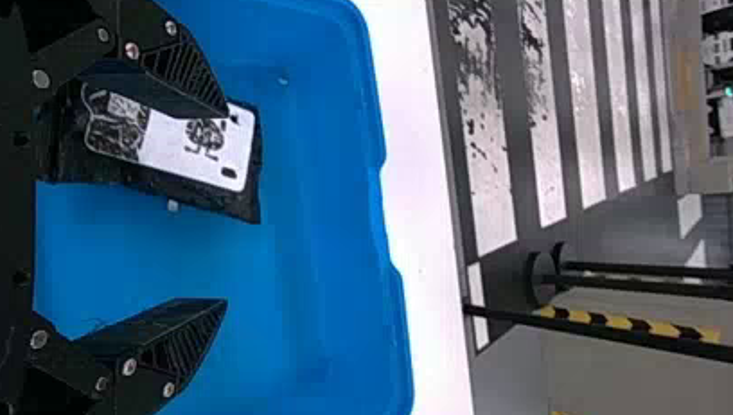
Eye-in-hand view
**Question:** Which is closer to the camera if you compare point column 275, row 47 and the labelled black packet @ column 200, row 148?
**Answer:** the labelled black packet @ column 200, row 148

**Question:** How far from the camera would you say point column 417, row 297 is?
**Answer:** 42.6 centimetres

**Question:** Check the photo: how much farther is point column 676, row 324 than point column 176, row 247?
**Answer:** 163.1 centimetres

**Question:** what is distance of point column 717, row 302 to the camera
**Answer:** 203.5 centimetres

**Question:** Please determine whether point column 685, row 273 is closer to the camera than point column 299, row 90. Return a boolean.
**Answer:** false

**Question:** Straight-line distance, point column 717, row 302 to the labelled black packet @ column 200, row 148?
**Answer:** 269.7 centimetres

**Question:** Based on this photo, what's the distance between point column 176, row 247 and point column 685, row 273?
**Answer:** 240.3 centimetres

